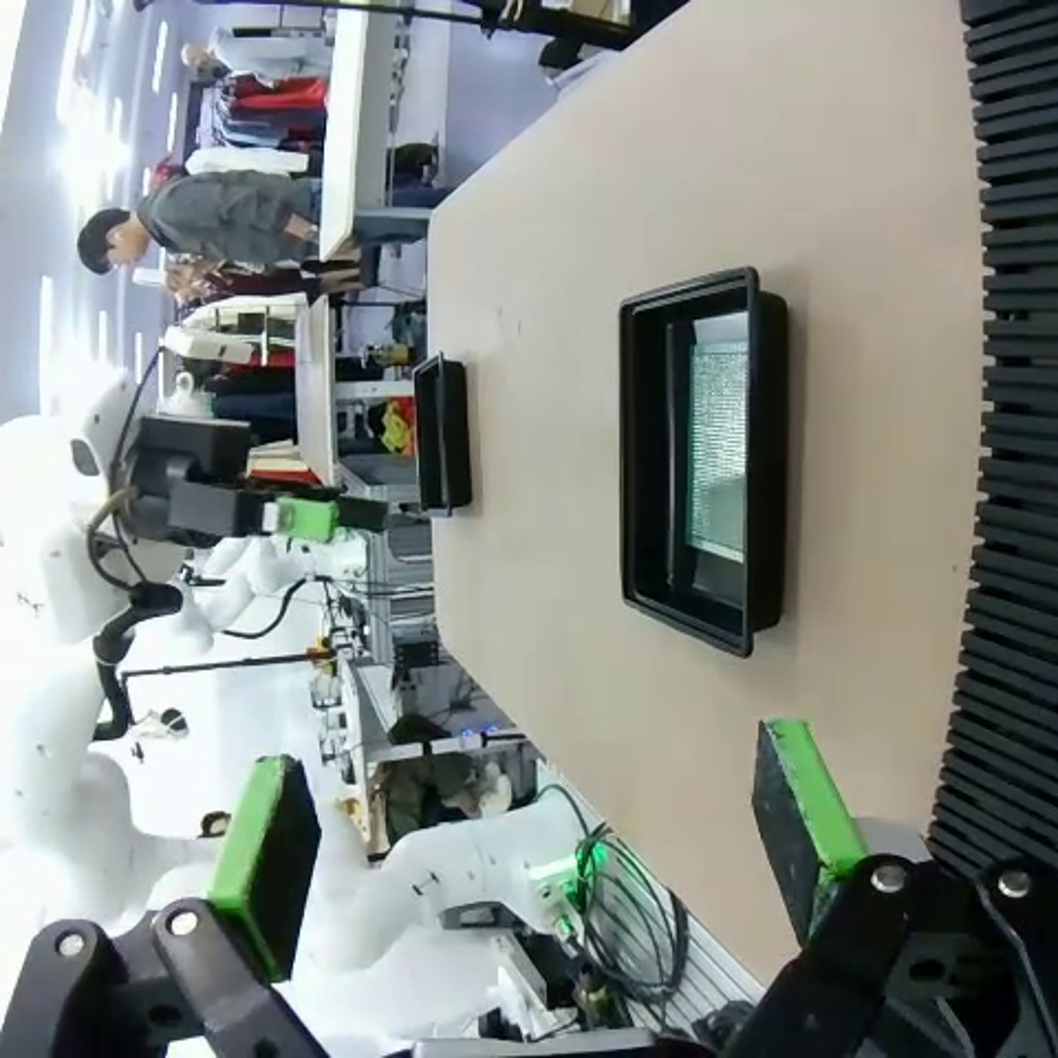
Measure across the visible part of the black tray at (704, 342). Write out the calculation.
Actual size: about 19.2 cm
Edge pixels: (704, 278), (704, 640)
Apparent size = 640 - 278 = 362 px
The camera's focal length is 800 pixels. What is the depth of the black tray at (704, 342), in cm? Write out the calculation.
Distance from the camera = focal length * actual size / apparent size = 800 * 19.2 / 362 = 42.4 cm
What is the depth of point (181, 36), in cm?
570.2
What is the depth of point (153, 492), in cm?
48.0
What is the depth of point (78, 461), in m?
0.456
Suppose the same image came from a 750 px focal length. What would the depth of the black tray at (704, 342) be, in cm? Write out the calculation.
Distance from the camera = focal length * actual size / apparent size = 750 * 19.2 / 362 = 39.8 cm
